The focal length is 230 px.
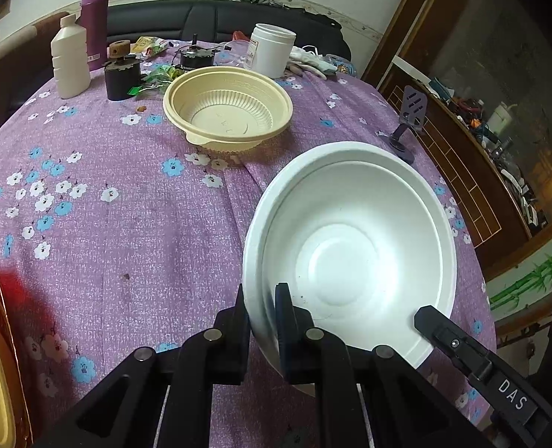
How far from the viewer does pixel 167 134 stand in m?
0.230

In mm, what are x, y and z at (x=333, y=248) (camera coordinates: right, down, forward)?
(43, 18, 166)

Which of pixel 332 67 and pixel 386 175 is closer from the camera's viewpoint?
pixel 386 175

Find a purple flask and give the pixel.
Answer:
(95, 24)

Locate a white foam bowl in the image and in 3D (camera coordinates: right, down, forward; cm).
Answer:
(348,247), at (5.5, 1.7, 16.8)

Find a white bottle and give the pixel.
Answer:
(69,57)

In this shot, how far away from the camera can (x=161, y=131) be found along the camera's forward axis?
23.0 cm

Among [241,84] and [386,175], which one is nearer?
[386,175]

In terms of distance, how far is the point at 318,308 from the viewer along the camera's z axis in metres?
0.152

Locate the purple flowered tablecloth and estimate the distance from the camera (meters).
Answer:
[106,228], 0.157 meters

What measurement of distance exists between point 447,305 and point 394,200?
8.7 centimetres

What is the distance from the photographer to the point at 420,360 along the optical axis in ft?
0.355

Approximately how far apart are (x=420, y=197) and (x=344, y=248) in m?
0.071

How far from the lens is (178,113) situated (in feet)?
0.723

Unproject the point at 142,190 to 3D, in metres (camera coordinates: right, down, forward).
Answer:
(-0.123, -0.032, 0.186)

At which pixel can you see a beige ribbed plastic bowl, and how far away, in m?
(229,109), 0.275 m

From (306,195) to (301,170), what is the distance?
2.8 cm

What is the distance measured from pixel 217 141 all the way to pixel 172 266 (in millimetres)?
117

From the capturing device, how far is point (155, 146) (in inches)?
8.50

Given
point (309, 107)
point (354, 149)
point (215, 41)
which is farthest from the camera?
point (215, 41)

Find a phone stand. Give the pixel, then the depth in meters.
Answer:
[409, 120], 0.334 meters

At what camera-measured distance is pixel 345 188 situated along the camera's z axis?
0.508 ft

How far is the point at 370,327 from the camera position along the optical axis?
0.467ft
